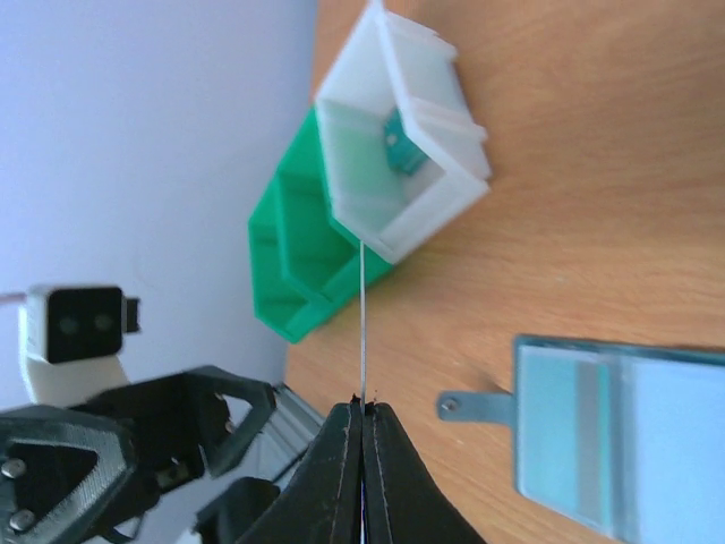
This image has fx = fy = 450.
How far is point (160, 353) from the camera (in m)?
0.661
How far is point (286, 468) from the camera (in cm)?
64.6
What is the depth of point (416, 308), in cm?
40.7
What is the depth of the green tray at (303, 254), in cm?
50.8
